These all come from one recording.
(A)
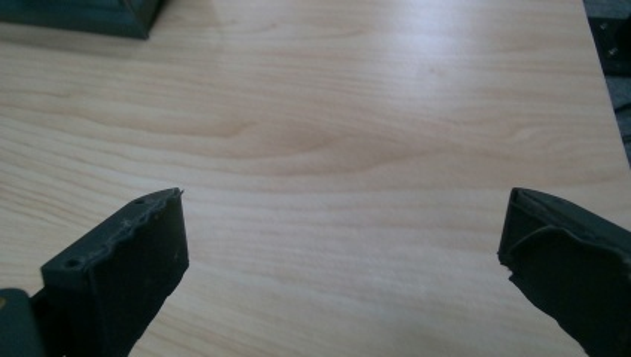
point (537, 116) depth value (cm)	18
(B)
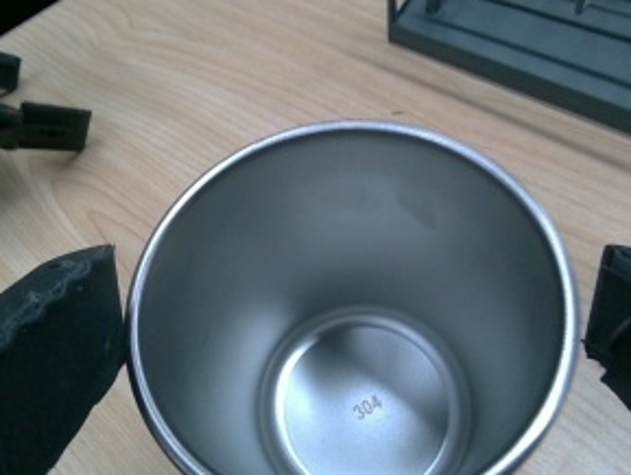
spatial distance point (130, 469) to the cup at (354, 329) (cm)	11
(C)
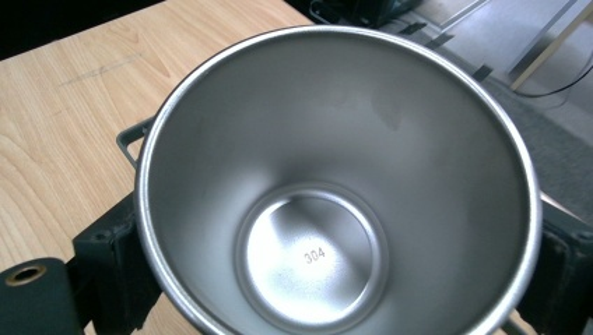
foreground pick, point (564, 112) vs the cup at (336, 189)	cup at (336, 189)
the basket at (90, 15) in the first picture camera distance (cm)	24
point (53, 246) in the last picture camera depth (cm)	23
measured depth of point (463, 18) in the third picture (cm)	155
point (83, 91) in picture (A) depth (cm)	22
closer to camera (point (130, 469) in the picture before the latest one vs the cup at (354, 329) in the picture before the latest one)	cup at (354, 329) in the picture before the latest one
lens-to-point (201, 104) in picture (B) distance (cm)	28
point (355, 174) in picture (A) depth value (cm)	17
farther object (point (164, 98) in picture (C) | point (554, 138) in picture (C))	point (554, 138) in picture (C)
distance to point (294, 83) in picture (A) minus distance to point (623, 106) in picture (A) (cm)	-80
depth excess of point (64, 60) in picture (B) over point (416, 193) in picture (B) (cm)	23
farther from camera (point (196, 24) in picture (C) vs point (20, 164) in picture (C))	point (196, 24) in picture (C)
